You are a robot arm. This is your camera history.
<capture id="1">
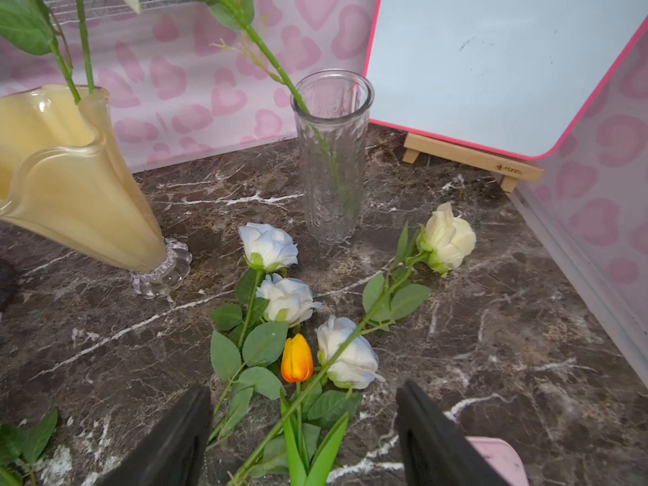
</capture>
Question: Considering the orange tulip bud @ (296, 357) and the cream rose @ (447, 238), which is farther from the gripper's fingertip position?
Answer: The cream rose.

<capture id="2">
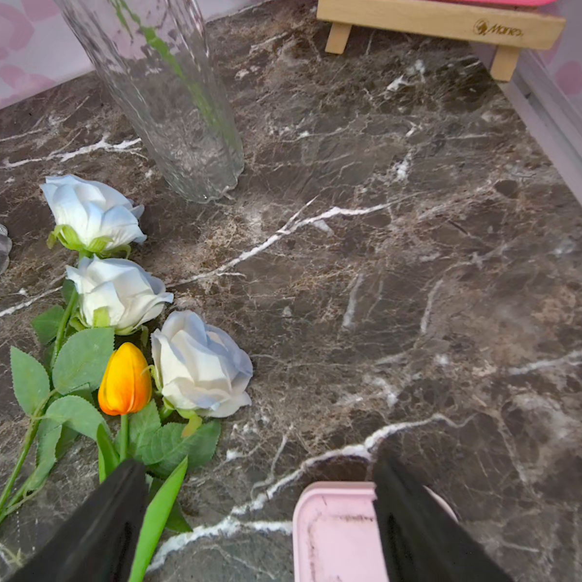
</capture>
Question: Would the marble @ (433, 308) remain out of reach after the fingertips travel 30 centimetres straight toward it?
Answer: Nope.

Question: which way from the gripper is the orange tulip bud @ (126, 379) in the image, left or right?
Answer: Left.

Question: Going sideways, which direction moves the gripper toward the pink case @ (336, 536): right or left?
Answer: Right.

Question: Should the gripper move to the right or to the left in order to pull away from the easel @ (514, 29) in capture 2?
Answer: Left.

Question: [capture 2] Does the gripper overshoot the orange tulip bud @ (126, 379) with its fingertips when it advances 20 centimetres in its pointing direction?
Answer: Yep.

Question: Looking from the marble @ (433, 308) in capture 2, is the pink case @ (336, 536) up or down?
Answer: Down.

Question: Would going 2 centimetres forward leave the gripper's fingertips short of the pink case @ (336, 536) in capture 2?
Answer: Yep.

